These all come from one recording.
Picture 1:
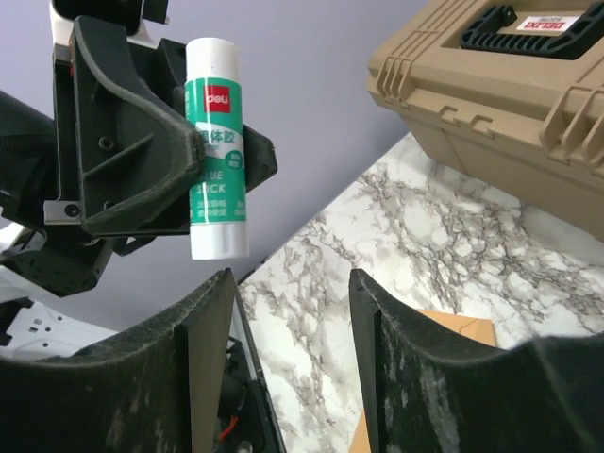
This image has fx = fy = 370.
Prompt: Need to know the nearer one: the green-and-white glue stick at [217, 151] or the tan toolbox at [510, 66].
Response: the green-and-white glue stick

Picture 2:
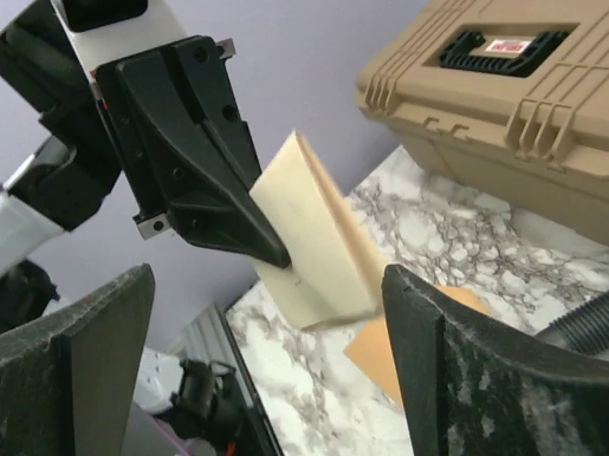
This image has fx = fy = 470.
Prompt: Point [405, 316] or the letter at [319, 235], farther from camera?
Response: the letter at [319, 235]

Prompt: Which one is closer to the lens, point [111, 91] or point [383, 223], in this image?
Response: point [111, 91]

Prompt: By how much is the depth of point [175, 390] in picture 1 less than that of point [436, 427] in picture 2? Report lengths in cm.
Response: 2.4 centimeters

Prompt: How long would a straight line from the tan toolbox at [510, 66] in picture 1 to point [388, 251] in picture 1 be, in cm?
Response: 32.0 centimeters

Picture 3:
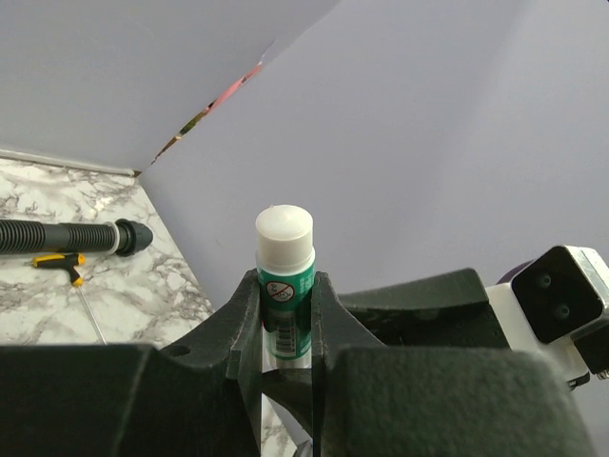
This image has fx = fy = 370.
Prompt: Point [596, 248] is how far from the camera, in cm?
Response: 64.6 centimeters

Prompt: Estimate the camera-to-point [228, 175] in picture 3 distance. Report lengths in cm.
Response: 86.3 centimeters

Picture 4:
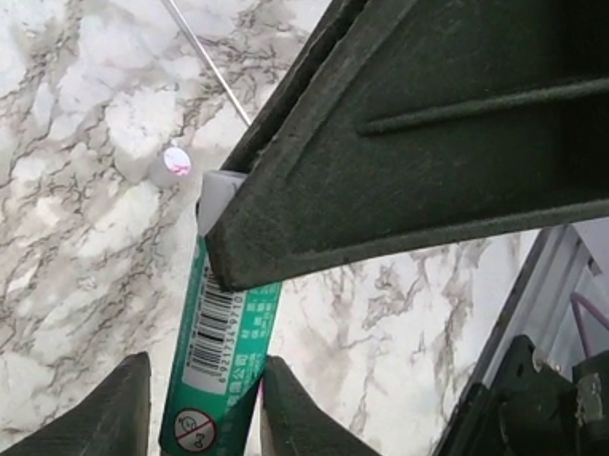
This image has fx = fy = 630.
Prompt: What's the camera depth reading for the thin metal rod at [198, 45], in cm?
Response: 46.5 centimeters

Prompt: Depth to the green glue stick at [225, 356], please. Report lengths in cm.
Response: 12.1 centimeters

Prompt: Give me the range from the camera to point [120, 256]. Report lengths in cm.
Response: 36.4 centimeters

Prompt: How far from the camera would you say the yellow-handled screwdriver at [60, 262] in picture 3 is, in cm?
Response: 55.5 centimeters

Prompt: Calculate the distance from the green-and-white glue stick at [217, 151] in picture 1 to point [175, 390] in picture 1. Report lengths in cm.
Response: 7.2 centimeters

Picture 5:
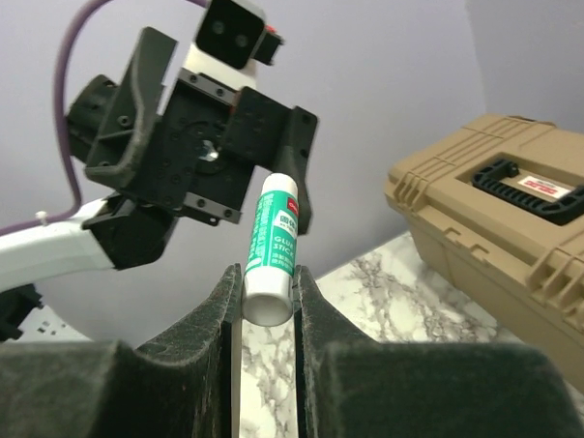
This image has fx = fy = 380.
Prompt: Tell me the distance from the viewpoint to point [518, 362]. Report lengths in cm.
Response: 3.2 centimeters

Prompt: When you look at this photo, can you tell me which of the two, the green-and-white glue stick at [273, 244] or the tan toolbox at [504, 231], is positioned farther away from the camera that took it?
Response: the tan toolbox

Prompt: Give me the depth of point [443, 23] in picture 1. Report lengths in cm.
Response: 45.3 centimeters

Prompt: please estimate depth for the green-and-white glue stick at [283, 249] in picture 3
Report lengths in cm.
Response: 11.3 centimeters

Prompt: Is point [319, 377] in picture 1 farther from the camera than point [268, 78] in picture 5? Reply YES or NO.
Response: NO

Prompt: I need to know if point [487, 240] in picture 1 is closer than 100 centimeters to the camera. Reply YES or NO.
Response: YES

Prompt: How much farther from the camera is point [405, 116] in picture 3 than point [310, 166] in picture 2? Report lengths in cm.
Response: 57.4 centimeters

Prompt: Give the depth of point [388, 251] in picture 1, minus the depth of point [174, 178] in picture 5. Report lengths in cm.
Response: 34.2 centimeters

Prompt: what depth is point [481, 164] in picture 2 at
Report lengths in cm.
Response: 59.7 centimeters

